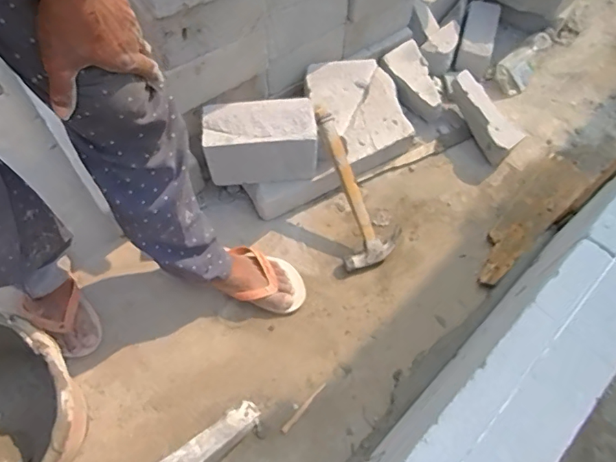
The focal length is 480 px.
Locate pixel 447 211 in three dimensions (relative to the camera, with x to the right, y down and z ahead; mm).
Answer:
(302, -43, 1042)

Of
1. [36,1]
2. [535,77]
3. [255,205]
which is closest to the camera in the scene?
[36,1]

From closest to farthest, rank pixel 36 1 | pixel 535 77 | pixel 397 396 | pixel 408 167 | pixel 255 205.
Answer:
pixel 36 1 < pixel 397 396 < pixel 255 205 < pixel 408 167 < pixel 535 77

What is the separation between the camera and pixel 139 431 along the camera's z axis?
0.817m

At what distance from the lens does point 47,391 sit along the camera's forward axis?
2.521ft

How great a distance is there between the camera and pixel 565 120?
1184 mm

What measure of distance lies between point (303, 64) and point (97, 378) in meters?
0.729

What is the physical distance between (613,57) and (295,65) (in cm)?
90.9

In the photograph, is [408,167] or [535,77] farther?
[535,77]

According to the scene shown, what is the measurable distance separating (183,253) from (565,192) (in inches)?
31.78

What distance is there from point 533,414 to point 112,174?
0.565 m

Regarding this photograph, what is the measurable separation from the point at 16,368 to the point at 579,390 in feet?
2.610

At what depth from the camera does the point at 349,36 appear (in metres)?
1.050

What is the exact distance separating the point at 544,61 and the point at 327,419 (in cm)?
106.7

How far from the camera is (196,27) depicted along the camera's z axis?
76.3 centimetres

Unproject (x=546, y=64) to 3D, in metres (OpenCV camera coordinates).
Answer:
(0.631, -0.439, 1.264)

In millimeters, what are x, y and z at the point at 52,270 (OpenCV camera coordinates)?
(-448, 68, 855)

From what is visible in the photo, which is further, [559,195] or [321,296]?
[559,195]

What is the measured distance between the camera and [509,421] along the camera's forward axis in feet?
1.474

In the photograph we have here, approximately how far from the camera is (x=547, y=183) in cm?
105.6

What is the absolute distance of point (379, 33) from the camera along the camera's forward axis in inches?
43.85

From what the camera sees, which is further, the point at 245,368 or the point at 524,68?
the point at 524,68

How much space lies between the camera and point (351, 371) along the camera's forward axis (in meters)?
0.874
